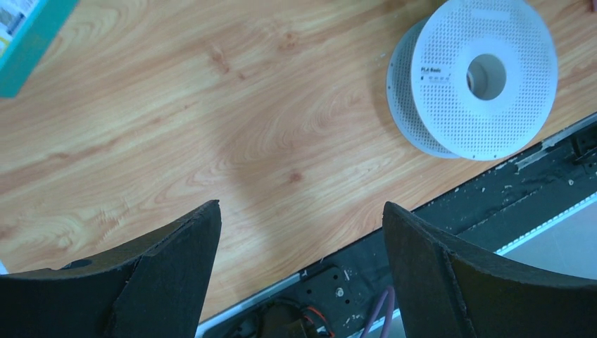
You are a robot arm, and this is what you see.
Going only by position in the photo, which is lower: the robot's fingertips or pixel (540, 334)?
Pixel (540, 334)
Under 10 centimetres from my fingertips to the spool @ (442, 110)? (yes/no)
No
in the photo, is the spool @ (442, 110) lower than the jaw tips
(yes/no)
No
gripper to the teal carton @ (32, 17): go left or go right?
Left
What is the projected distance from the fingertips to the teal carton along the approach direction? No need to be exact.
Approx. 22 centimetres
